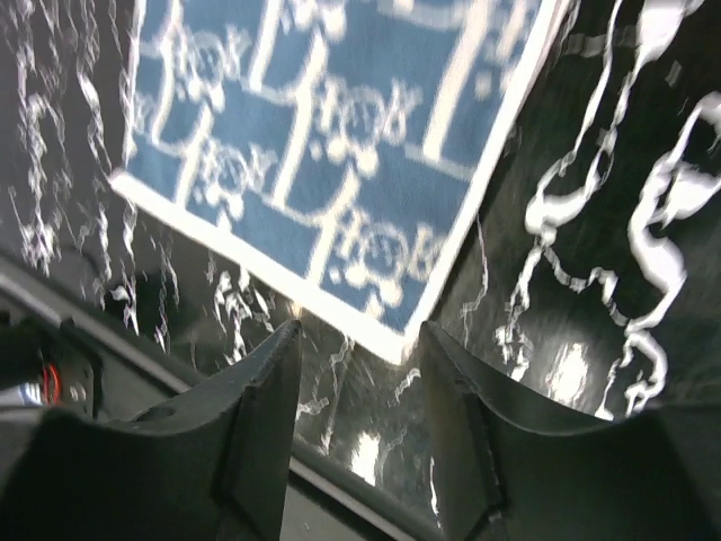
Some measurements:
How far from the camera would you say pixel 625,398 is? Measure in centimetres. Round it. About 19 centimeters.
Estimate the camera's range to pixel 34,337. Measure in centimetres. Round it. About 42 centimeters.
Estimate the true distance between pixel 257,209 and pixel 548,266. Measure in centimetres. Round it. About 16 centimeters.
